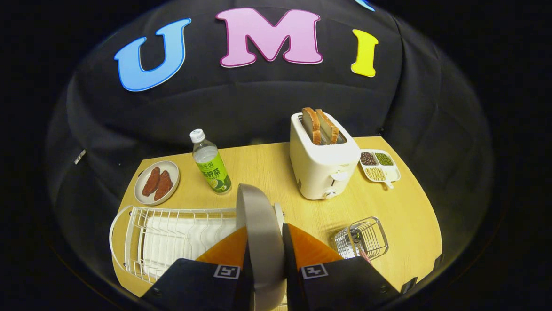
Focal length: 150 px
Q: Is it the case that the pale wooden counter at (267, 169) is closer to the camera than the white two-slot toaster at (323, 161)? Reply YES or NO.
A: NO
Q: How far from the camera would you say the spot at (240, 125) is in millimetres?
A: 561 millimeters
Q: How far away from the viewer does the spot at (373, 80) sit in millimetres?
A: 532 millimeters
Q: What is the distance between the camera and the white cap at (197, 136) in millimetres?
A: 271 millimeters
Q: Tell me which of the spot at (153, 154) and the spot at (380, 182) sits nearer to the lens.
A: the spot at (380, 182)
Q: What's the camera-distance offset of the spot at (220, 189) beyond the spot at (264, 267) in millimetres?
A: 291 millimeters
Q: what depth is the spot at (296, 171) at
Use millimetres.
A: 398 millimeters
